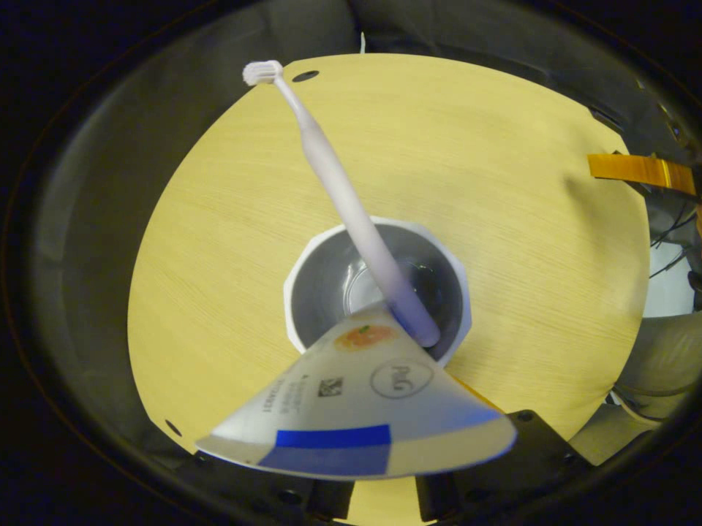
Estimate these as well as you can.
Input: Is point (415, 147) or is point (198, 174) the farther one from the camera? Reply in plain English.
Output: Of point (415, 147) and point (198, 174), the more remote from the camera is point (198, 174).
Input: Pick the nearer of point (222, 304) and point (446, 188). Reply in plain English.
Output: Of the two, point (222, 304) and point (446, 188), the one nearest the camera is point (446, 188).
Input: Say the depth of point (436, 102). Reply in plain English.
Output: The estimated depth of point (436, 102) from the camera is 24.3 centimetres.
